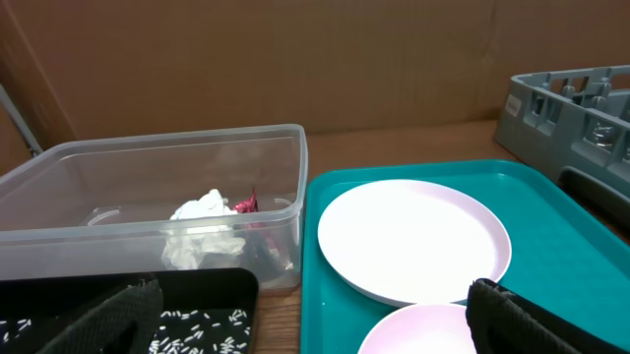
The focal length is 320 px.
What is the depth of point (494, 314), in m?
0.082
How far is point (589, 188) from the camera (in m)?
0.367
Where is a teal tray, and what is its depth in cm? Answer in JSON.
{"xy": [567, 274], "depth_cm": 28.9}
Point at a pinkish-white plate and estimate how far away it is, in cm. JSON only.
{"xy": [414, 240], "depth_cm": 33.8}
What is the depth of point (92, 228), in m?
0.244
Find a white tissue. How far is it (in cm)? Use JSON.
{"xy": [193, 242], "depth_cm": 25.2}
